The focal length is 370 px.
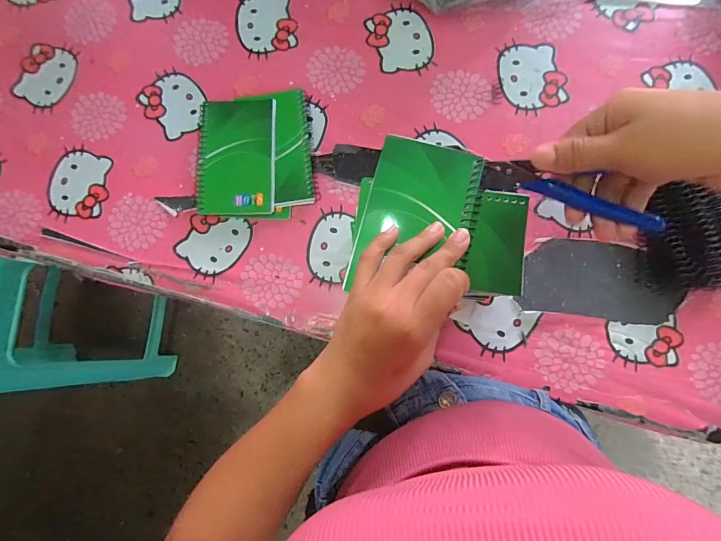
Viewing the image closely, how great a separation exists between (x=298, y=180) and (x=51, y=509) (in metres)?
1.457

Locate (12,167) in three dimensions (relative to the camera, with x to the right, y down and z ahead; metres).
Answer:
(-0.410, -0.121, 0.434)

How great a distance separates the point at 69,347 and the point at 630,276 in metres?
1.577

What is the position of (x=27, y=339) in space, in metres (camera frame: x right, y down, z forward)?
(-0.958, 0.199, 1.058)

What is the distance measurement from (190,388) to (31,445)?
491 mm

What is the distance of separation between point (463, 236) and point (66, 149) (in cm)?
46.6

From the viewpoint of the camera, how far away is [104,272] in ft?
1.347

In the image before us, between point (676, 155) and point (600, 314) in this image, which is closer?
point (676, 155)

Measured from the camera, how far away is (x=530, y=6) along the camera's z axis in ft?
1.398

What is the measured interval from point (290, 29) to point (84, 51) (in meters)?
0.259

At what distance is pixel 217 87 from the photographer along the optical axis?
0.435 m

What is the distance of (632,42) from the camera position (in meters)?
0.415

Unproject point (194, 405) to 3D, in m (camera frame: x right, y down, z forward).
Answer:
(-0.566, 0.459, 1.257)

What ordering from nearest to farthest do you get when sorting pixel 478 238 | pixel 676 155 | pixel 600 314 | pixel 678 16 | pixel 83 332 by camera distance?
pixel 676 155 < pixel 478 238 < pixel 600 314 < pixel 678 16 < pixel 83 332

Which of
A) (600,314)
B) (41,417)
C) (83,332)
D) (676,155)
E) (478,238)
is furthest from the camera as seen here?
(83,332)

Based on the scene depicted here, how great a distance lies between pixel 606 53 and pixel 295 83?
35.5 centimetres

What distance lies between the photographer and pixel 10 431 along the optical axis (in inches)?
43.46

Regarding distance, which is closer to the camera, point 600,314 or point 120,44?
point 600,314

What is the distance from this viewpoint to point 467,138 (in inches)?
16.23

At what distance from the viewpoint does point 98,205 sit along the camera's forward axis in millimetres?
425

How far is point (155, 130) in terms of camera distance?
431 millimetres

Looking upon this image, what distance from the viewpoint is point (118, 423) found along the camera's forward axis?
125.7 centimetres

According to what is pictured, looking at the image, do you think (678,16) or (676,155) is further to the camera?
(678,16)
